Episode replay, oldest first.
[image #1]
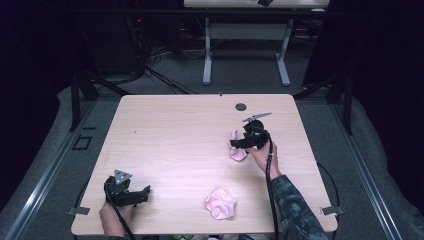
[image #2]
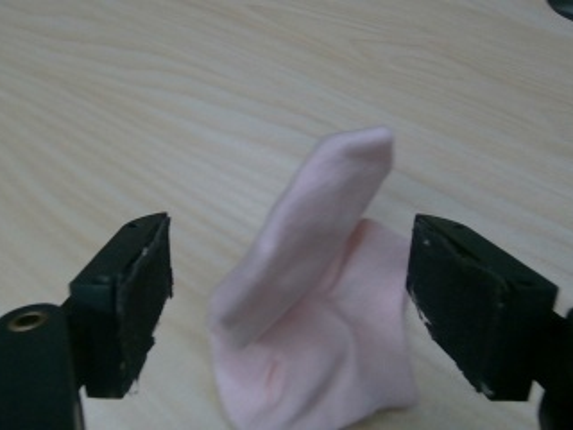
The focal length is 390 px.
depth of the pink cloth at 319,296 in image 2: 17 centimetres
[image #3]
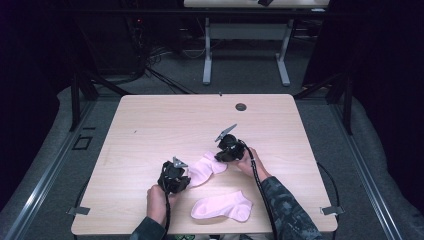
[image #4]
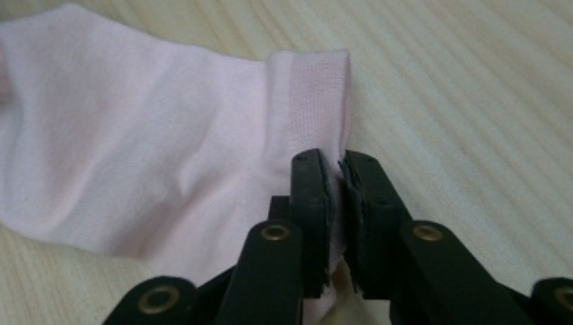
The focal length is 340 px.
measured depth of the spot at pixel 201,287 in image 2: 17 centimetres
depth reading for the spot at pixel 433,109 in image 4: 12 centimetres
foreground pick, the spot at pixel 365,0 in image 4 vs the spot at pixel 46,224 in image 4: the spot at pixel 46,224 in image 4
